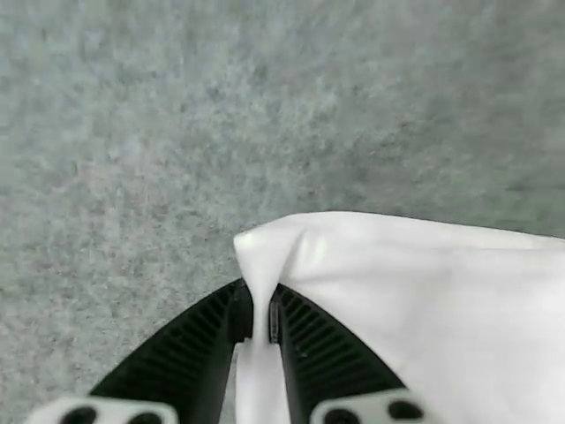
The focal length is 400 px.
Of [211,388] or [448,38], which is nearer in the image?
[211,388]

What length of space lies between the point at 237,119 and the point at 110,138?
44 mm

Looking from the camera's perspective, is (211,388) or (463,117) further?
(463,117)

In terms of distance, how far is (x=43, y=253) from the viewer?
0.15m

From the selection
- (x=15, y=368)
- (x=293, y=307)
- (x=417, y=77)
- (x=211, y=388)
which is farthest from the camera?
(x=15, y=368)

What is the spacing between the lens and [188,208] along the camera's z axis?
0.482ft

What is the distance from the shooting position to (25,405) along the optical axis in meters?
0.17

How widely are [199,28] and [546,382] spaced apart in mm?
175

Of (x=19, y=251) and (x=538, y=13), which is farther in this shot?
(x=19, y=251)

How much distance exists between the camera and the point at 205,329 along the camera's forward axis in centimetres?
10.2

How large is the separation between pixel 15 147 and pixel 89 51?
0.04 m

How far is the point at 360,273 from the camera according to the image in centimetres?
14.3

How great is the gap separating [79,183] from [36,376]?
0.09 m

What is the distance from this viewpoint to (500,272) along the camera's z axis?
0.476 ft

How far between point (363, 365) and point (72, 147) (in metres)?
0.12

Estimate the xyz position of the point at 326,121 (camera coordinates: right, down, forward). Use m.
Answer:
(0.018, -0.030, 0.139)

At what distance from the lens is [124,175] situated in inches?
5.64

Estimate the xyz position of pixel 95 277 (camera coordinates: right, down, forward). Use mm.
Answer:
(-68, 26, 154)

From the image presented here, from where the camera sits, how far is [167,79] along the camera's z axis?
134 millimetres

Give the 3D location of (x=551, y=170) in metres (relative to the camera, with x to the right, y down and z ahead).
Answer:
(0.100, -0.014, 0.145)

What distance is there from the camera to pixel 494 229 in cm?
14.7

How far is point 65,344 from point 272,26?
0.14 metres

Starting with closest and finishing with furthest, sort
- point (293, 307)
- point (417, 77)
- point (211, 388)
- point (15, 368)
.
1. point (211, 388)
2. point (293, 307)
3. point (417, 77)
4. point (15, 368)
